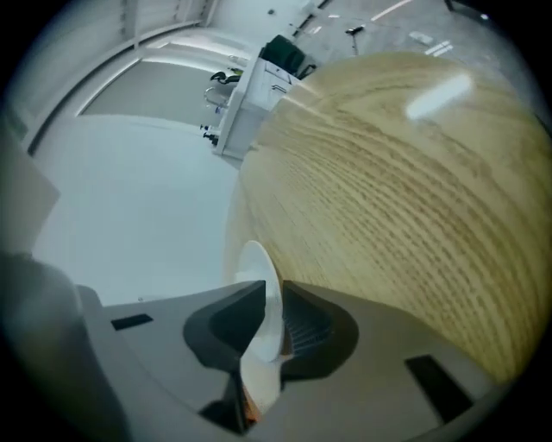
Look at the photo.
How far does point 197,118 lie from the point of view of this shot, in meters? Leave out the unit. 0.915
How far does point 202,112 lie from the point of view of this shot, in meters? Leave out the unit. 0.948
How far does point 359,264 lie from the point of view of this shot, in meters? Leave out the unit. 0.058
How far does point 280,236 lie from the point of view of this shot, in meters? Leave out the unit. 0.134
